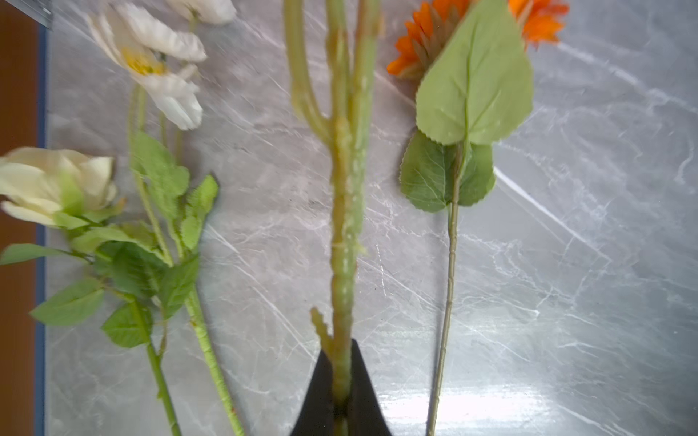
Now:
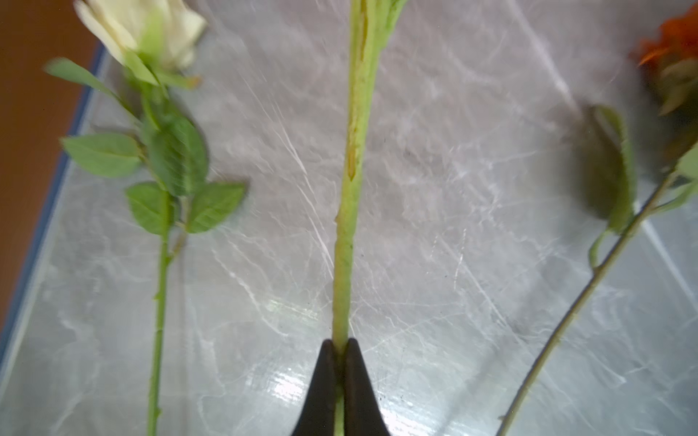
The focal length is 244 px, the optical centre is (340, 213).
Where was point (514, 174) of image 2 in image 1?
[398, 185]
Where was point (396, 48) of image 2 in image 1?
[274, 123]
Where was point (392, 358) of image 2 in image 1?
hidden
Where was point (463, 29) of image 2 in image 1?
[320, 87]
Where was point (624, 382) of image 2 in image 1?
[538, 313]
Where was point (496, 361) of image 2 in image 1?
[437, 340]
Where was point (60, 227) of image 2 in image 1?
[52, 383]
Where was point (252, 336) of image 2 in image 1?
[241, 405]
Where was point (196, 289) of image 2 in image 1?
[182, 385]
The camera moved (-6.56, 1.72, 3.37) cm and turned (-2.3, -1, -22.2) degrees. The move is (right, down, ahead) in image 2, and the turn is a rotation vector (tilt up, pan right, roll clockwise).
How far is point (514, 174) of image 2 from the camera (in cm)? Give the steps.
Match in image 1: (398, 185)
Lens distortion: small
Corrected for the turn = (398, 185) rotated by (2.3, 1, 22.2) degrees = (411, 200)
Disparity in x = 411 - 514 = -103 px
Pixels from centre = 411 - 340 = 71 px
Depth = (focal length * move right - pixels from centre * move ahead) / disparity = (244 * (-6.56) - 71 * 3.37) / (-103) = (-1600.64 - 239.27) / (-103) = -1839.91 / (-103) = 17.9 cm
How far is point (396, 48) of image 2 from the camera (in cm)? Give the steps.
Match in image 1: (274, 123)
Lens distortion: small, but non-square pixels can throw off triangulation
Depth by eye ~ 19.1 cm
